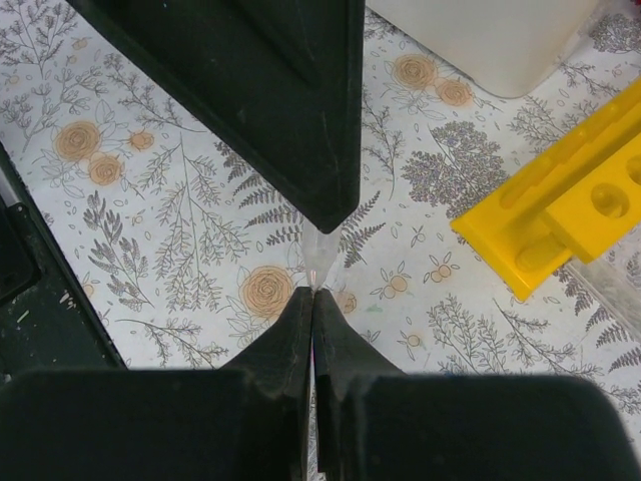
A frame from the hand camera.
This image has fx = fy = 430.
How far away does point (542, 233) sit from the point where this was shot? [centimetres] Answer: 32.7
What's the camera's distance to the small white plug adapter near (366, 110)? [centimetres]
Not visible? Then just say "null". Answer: null
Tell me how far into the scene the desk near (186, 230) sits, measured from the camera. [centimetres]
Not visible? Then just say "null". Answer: 34.4
